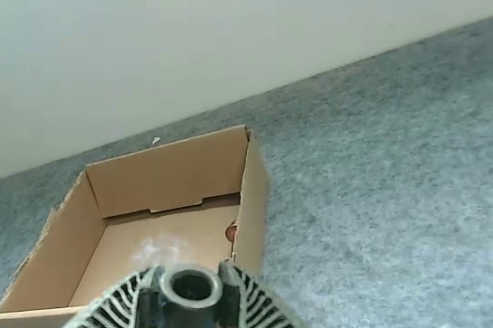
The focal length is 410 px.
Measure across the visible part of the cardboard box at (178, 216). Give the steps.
Actual size ≈ 18.4 cm
Edges: (17, 273), (267, 186)
Size in pixels = sqrt((267 - 17)^2 + (273 - 186)^2) = 265 px
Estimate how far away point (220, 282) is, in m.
0.115
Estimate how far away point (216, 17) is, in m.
0.404
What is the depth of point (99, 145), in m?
0.512
